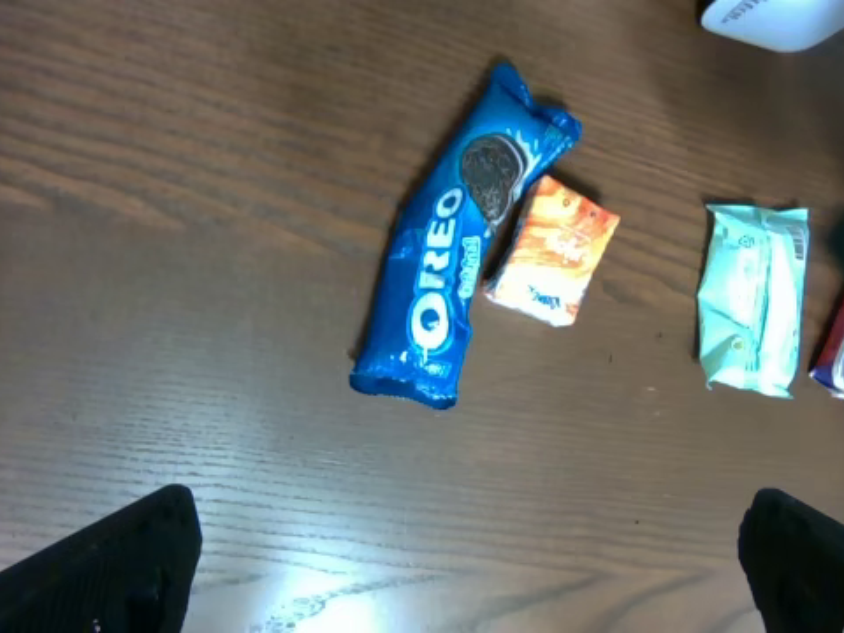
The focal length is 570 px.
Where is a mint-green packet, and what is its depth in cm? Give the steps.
Location: (753, 283)
Edge pixels: (743, 386), (758, 208)
Size in pixels = sqrt((758 - 743)^2 + (386 - 208)^2) = 179 px
Real size ≈ 11.6 cm
Depth = focal length * real size / size in pixels = 570 * 11.6 / 179 = 36.9 cm
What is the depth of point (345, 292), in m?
0.32
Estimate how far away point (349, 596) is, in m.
0.33
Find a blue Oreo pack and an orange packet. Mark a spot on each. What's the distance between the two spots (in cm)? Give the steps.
Blue Oreo pack: pixel (516, 138), depth ≈ 30.2 cm
Orange packet: pixel (565, 227), depth ≈ 31.4 cm
Offset in the image plane ≈ 5.4 cm
Depth offset = 31.4 - 30.2 = 1.2 cm
Distance = sqrt(offset in the image plane^2 + depth offset^2) = sqrt(5.4^2 + 1.2^2) = 5.5 cm
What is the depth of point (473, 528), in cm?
35.0
